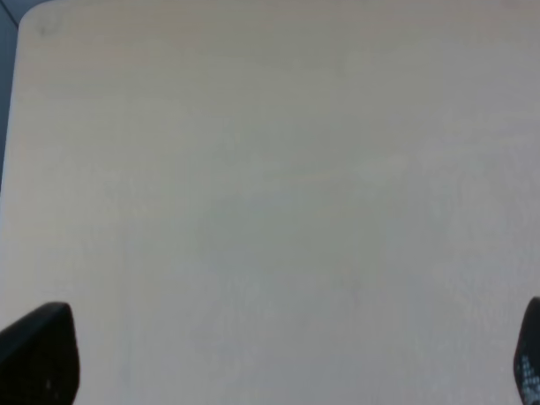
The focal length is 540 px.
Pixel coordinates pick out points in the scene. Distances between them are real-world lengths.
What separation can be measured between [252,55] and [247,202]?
0.179 metres

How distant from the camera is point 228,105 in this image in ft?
1.664

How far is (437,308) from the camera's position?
360 mm

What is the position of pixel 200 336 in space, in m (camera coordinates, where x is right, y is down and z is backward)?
(-0.048, 0.093, -0.374)

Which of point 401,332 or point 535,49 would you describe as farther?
point 535,49

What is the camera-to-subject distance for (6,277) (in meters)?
0.431

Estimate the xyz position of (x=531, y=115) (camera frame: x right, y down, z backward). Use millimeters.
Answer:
(217, -72, -447)

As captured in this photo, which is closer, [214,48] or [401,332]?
[401,332]

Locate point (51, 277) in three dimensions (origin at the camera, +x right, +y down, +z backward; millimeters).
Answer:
(-171, 59, -424)

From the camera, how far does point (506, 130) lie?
0.442 m

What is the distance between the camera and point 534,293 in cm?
35.5

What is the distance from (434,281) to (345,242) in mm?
69

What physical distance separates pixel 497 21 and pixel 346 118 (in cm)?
18.6

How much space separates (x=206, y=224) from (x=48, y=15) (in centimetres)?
36.8

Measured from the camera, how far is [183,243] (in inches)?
16.72

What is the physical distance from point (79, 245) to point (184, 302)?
10.9 centimetres

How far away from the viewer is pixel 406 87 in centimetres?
48.9

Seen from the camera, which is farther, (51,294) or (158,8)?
(158,8)

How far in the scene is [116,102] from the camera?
1.734 feet

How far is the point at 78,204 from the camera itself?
1.525 feet

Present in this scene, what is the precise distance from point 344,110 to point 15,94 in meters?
0.335
